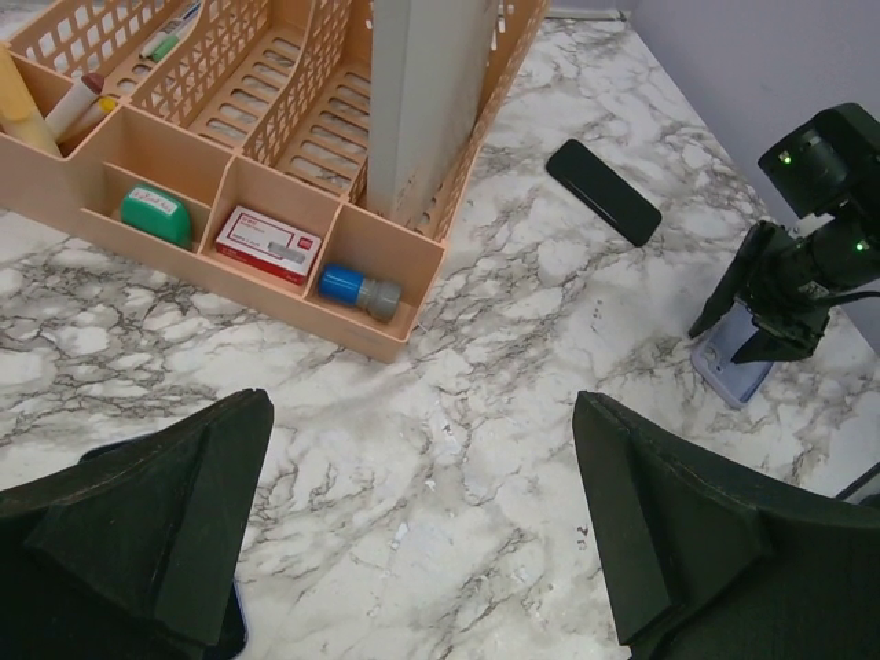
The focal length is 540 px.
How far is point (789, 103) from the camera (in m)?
0.707
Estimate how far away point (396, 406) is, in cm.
42.6
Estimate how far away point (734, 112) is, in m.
0.778
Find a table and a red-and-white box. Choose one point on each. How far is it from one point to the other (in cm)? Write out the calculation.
Table: at (420, 523), depth ≈ 39.2 cm
Red-and-white box: at (268, 244), depth ≈ 40.4 cm
Difference across the image ≈ 23.5 cm
Depth difference = 40.4 − 39.2 = 1.2 cm
Distance = √(difference across the image² + depth difference²) = √(23.5² + 1.2²) = 23.5 cm
